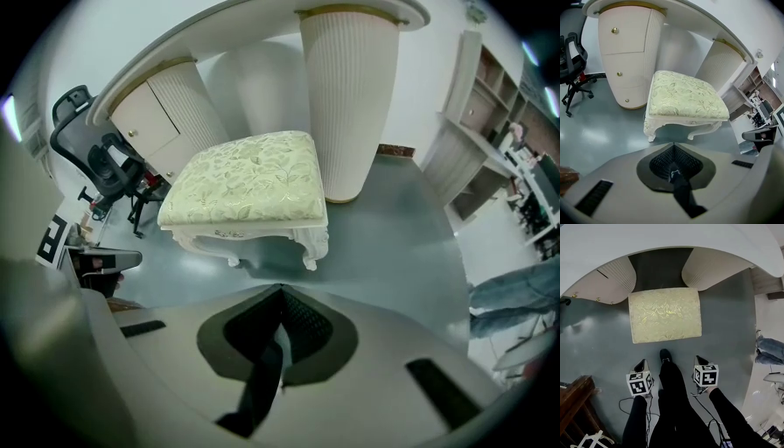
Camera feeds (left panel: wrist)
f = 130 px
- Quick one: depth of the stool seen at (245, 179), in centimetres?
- 19.9 centimetres.
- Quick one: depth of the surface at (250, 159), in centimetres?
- 22.5 centimetres.
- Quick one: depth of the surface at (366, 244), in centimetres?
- 49.9 centimetres.
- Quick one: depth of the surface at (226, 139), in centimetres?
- 54.0 centimetres.
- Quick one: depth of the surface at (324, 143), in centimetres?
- 41.0 centimetres.
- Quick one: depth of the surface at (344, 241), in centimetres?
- 52.4 centimetres.
